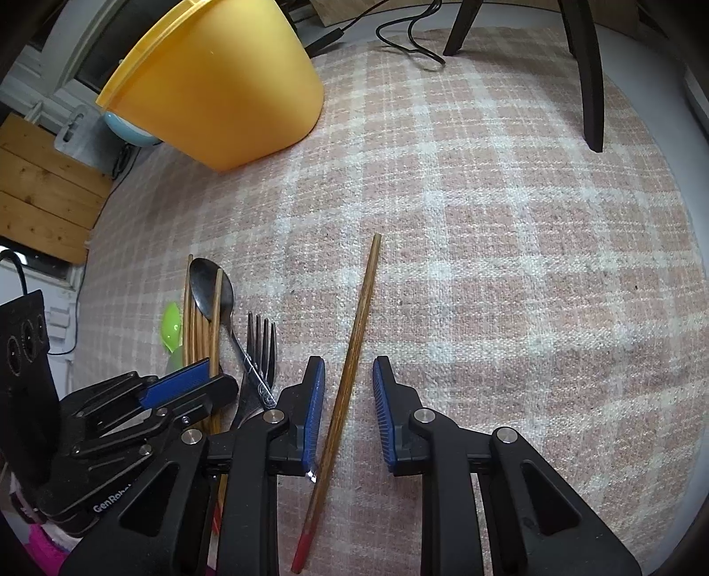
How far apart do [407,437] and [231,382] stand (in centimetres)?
11.0

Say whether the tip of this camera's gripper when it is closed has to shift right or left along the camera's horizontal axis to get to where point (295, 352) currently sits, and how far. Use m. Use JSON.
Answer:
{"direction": "left", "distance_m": 0.031}

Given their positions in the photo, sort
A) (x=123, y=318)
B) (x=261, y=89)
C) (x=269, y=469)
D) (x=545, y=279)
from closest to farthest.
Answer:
(x=269, y=469) → (x=545, y=279) → (x=261, y=89) → (x=123, y=318)

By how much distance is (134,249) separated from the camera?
0.263 metres

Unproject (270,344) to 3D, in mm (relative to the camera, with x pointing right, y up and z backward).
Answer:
(-43, -27, -141)

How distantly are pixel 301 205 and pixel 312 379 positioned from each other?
0.367ft

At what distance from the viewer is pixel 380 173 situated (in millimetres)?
151

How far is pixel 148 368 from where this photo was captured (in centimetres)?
20.1

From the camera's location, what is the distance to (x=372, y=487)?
113 mm

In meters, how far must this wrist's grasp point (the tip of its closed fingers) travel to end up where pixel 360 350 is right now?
0.010

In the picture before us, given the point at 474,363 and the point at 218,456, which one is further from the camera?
the point at 474,363

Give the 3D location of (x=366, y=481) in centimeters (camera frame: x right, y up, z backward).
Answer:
(0.8, -9.4, -11.5)

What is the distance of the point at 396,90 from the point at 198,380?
9.81 inches

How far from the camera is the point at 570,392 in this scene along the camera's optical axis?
0.291 ft

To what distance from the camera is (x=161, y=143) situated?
0.331 meters

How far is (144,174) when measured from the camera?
324 mm

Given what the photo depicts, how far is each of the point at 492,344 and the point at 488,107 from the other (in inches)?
5.99

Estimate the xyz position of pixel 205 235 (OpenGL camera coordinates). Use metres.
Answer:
(-0.120, 0.049, -0.201)

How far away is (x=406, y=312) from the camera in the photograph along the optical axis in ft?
0.420

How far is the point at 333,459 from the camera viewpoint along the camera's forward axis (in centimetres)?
12.3

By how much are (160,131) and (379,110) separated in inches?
6.53

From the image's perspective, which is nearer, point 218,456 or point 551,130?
point 218,456

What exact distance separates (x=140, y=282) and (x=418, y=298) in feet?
0.937

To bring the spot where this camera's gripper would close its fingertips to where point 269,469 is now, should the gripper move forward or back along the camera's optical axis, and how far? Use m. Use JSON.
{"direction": "back", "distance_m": 0.070}

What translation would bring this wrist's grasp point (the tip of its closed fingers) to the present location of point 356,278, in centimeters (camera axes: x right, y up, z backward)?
(0.2, 4.5, -1.3)

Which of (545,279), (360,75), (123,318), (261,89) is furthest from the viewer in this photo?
(123,318)

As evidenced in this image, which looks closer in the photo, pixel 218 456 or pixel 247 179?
pixel 218 456
